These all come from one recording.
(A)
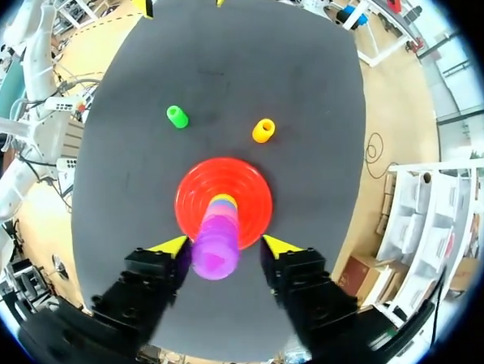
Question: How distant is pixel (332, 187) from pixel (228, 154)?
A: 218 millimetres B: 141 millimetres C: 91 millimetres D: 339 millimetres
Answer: A

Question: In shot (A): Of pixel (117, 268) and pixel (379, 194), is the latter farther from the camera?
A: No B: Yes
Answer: B

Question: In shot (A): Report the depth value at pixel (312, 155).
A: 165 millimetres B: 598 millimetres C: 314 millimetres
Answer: C

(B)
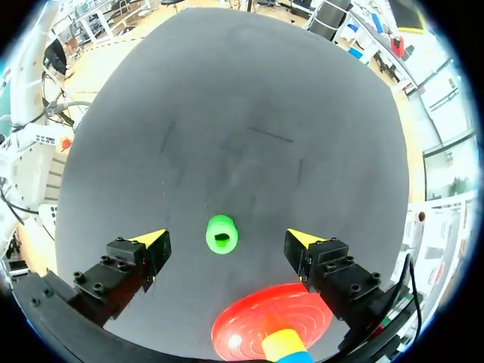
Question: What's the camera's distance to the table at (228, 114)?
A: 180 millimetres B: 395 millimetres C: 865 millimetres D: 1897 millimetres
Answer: A

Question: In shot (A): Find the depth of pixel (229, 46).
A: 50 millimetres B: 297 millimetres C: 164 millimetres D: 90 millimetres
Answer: B

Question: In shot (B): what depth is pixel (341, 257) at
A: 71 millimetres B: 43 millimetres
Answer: A

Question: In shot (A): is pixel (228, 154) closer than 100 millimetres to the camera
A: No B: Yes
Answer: A

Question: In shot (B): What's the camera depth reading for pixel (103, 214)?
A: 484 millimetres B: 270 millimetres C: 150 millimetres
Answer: C

